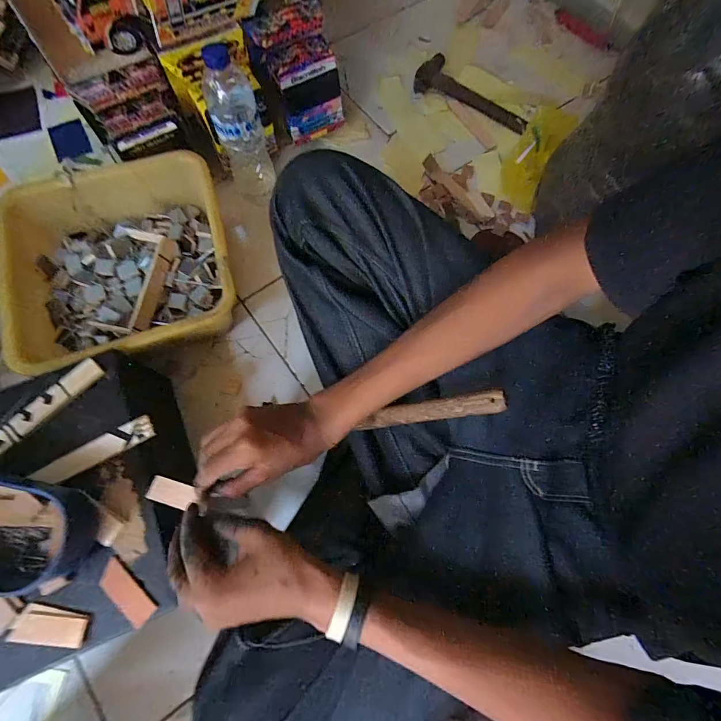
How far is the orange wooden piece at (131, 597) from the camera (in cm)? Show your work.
Endpoints: (105, 567), (149, 619)
True size: about 6.2 cm
Apparent size = sqrt((149 - 105)^2 + (619 - 567)^2) = 68 px
Focal length: about 380 px
Distance from the camera = focal length * true size / apparent size = 380 * 6.2 / 68 = 34.6 cm
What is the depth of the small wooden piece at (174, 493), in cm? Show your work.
Endpoints: (149, 486), (197, 501)
True size: about 5.0 cm
Apparent size = sqrt((197 - 149)^2 + (501 - 486)^2) = 50 px
Distance from the camera = focal length * true size / apparent size = 380 * 5.0 / 50 = 38.0 cm
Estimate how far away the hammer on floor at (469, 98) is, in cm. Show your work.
Endpoints: (414, 77), (527, 122)
True size: about 23.9 cm
Apparent size = sqrt((527 - 414)^2 + (122 - 77)^2) = 122 px
Distance from the camera = focal length * true size / apparent size = 380 * 23.9 / 122 = 74.4 cm
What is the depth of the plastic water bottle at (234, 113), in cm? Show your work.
Endpoints: (214, 43), (258, 200)
True size: about 24.2 cm
Apparent size = sqrt((258 - 214)^2 + (200 - 43)^2) = 163 px
Distance from the camera = focal length * true size / apparent size = 380 * 24.2 / 163 = 56.4 cm
